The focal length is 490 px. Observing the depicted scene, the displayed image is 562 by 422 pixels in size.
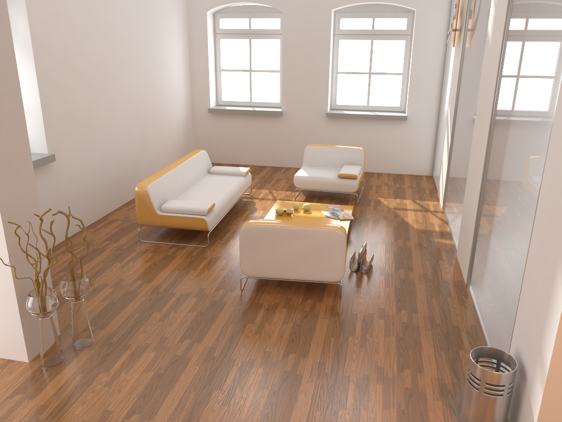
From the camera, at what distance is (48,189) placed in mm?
5129

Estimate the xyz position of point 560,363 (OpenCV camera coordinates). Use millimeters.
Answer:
(1324, 723, 2309)

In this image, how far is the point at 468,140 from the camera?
16.7ft

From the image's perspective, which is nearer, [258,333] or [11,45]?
[11,45]

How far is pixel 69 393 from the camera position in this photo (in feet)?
10.1

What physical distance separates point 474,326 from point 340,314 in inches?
41.6

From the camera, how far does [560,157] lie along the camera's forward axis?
239 centimetres

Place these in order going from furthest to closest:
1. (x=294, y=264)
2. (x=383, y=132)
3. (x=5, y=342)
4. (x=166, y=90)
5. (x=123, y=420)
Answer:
1. (x=383, y=132)
2. (x=166, y=90)
3. (x=294, y=264)
4. (x=5, y=342)
5. (x=123, y=420)

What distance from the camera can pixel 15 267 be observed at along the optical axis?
298cm

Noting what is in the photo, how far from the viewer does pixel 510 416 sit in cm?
288

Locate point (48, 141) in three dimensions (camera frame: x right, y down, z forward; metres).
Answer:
(-2.43, -0.72, 5.07)

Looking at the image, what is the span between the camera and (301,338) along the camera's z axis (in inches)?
145

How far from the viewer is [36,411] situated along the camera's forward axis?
2.94 metres

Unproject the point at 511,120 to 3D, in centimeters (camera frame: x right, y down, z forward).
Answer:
(163, -64, 343)

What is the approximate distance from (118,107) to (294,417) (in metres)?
4.85

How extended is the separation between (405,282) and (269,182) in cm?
369

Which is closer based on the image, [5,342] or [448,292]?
[5,342]

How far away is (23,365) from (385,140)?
6.45m

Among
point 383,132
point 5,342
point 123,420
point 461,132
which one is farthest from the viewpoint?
point 383,132

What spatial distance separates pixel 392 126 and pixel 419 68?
3.27ft

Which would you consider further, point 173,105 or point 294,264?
point 173,105

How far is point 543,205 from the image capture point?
2580mm

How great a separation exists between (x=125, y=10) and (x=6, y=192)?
415 centimetres
